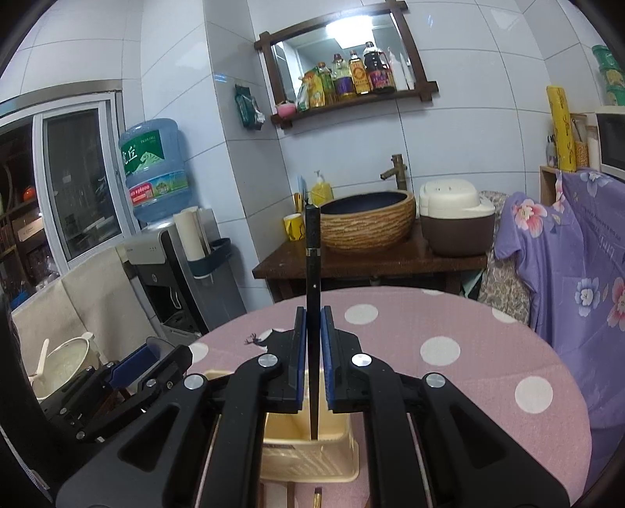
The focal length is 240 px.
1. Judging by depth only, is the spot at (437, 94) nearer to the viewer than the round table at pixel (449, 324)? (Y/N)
N
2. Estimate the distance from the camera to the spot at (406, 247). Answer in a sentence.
The z-distance from the camera to the spot at (406, 247) is 73.6 centimetres.
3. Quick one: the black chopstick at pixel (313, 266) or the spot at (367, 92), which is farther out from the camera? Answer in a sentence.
Seen from the camera, of the spot at (367, 92) and the black chopstick at pixel (313, 266) the further one is the spot at (367, 92).
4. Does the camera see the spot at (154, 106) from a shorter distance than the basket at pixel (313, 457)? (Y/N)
N
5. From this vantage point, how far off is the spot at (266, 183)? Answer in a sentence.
The spot at (266, 183) sits 99.1 centimetres from the camera.
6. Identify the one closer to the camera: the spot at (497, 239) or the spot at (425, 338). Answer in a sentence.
Of the two, the spot at (497, 239) and the spot at (425, 338), the one nearest the camera is the spot at (425, 338).
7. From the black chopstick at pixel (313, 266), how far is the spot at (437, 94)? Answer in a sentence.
In the real scene, the black chopstick at pixel (313, 266) and the spot at (437, 94) are separated by 109.2 centimetres, point to point.
